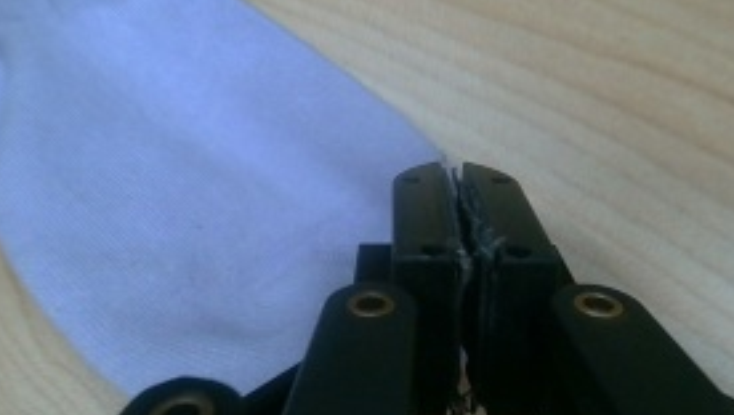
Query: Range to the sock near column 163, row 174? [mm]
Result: 140
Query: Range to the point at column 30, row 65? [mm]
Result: 160
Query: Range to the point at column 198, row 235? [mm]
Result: 136
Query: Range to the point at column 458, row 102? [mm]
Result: 145
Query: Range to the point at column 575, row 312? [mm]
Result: 70
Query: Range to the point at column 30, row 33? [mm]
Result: 163
